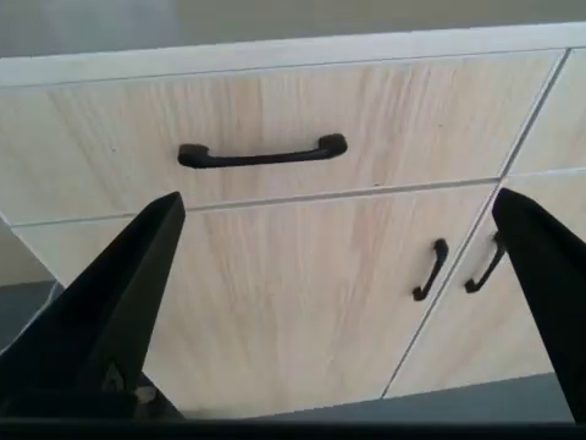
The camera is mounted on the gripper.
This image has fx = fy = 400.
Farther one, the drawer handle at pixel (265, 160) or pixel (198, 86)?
Probably the drawer handle at pixel (265, 160).
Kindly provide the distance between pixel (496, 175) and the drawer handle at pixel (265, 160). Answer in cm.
approx 27.3cm
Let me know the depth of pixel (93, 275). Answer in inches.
Close to 3.4in.
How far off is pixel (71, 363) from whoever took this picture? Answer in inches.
Roughly 2.6in.
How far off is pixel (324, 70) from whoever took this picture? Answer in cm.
Approximately 28.5cm.
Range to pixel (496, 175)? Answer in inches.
17.3in.
